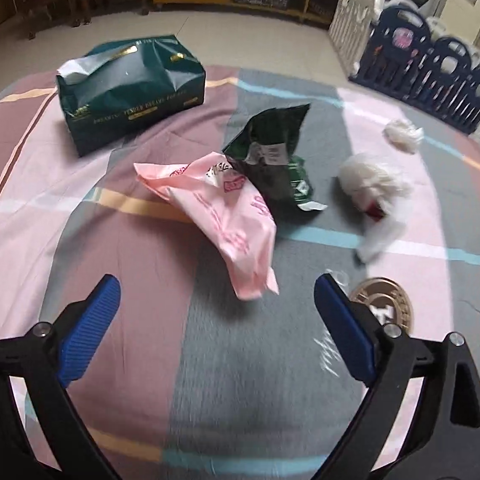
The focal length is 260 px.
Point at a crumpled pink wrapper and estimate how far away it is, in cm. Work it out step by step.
Location: (222, 214)
Opposite edges: (202, 231), (255, 187)
Apparent span = √((255 - 202)² + (231 - 187)²) = 69 px
Real span ≈ 4.5 cm
Depth = focal length · real span / apparent span = 260 · 4.5 / 69 = 17.0 cm
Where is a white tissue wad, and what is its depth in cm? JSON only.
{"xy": [374, 185], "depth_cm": 19.2}
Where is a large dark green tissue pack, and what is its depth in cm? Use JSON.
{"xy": [130, 92], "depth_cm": 22.3}
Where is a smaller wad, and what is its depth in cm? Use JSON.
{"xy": [404, 134], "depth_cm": 27.1}
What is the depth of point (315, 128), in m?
0.286
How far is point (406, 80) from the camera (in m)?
1.063
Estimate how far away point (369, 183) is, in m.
0.194
